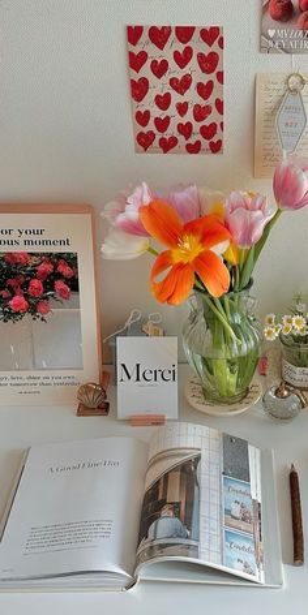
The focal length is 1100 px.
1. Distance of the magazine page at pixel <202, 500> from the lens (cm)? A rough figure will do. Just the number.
140
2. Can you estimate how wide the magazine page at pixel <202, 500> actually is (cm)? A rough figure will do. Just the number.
19
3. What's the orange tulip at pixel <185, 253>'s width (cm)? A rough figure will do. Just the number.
11
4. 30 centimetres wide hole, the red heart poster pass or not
yes
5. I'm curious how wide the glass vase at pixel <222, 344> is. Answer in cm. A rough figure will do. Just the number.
11
